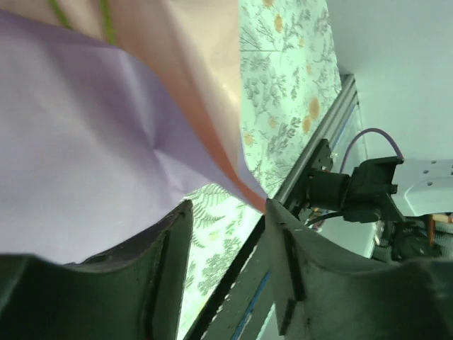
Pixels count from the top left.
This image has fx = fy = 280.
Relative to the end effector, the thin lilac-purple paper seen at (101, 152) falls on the left.
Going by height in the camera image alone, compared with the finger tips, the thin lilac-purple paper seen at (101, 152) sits higher.
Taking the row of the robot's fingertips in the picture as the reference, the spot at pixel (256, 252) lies below it.
